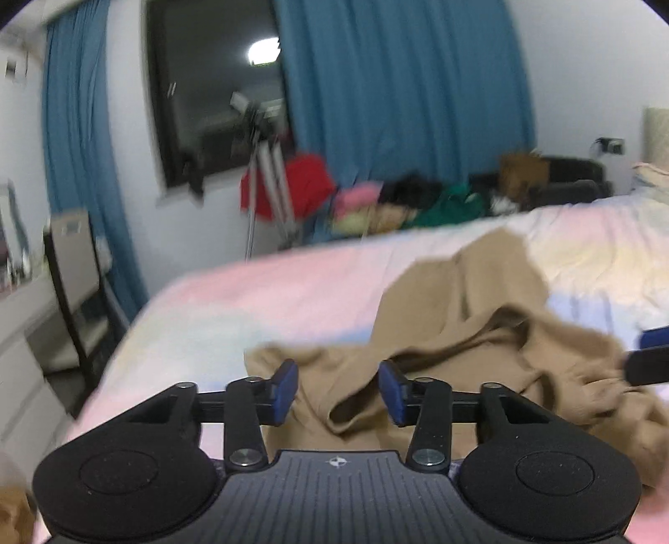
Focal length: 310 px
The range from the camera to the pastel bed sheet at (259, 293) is 0.49 m.
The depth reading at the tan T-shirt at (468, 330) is 0.21 m.
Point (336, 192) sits 1.40 m from the camera.
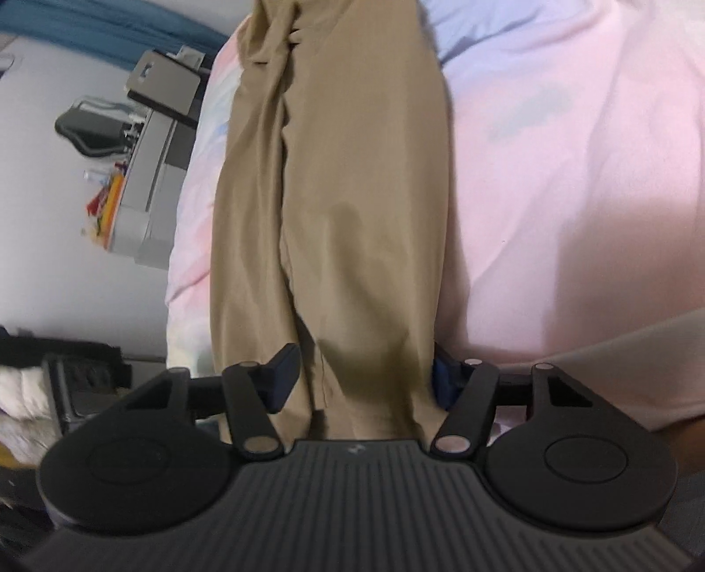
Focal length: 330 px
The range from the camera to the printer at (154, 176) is 1.12 m.
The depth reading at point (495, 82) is 0.15 m.
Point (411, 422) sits 0.13 m from the camera.
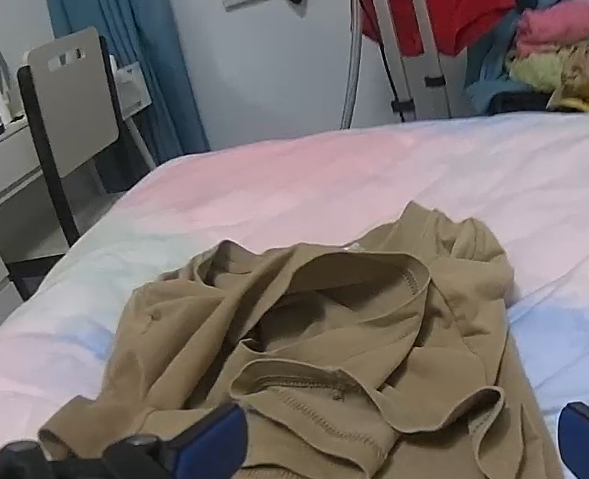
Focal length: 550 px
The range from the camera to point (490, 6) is 1.15 m.
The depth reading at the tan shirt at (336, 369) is 0.25 m.
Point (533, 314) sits 0.31 m from the camera.
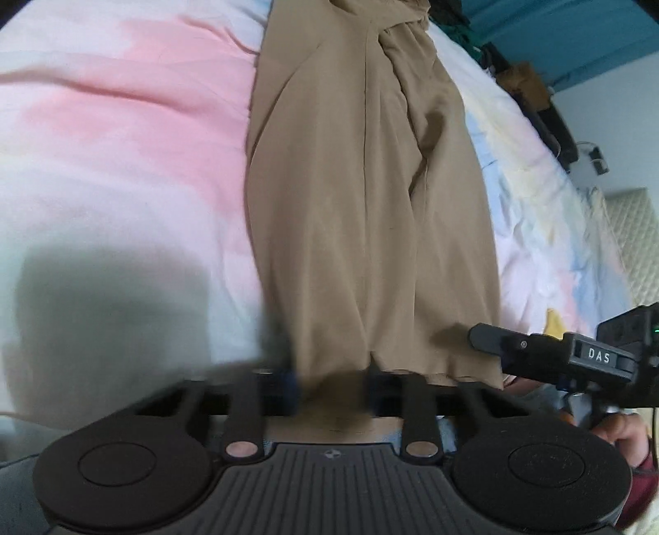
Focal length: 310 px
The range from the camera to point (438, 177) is 0.23 m.
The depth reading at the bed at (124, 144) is 0.10 m.
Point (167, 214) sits 0.11 m from the camera.
